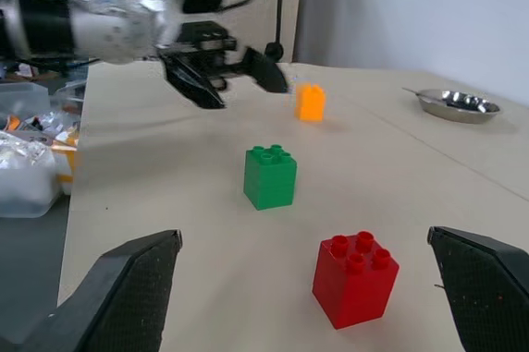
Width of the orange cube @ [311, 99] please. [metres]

It's about 0.04 m across.

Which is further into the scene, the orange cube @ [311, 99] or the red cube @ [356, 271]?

The orange cube is further.

